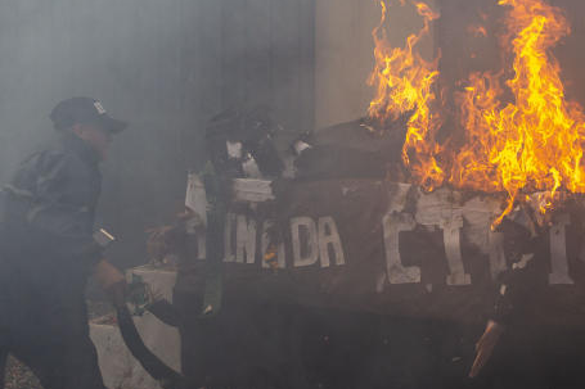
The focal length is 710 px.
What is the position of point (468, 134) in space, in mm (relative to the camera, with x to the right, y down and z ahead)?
(1126, -385, 4560)

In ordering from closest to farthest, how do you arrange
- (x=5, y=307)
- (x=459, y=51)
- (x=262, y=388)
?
(x=5, y=307) → (x=262, y=388) → (x=459, y=51)

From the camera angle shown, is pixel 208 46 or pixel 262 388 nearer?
pixel 262 388

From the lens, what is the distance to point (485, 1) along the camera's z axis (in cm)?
596

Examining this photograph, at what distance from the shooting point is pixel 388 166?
4.21 meters

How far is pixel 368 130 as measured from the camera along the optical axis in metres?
4.42

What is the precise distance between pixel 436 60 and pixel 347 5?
3.02ft

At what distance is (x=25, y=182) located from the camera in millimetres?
3632

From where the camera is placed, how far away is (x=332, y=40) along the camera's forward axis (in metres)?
6.32

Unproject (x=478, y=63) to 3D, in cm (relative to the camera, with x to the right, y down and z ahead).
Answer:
(158, -111, 605)

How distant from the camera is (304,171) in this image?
4230 millimetres

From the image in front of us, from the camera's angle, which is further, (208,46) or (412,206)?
(208,46)

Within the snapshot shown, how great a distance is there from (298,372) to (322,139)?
1.44 metres

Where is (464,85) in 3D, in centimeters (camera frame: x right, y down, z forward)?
(147, -93, 609)

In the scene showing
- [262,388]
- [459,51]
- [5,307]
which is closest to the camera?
[5,307]

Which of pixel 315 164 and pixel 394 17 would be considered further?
pixel 394 17

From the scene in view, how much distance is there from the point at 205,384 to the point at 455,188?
192cm

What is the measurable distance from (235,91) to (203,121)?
426 mm

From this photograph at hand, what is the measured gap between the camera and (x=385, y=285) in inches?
153

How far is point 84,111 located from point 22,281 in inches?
39.4

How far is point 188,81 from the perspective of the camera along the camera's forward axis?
22.0 ft

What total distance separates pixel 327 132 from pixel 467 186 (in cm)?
101

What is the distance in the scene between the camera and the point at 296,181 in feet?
13.6
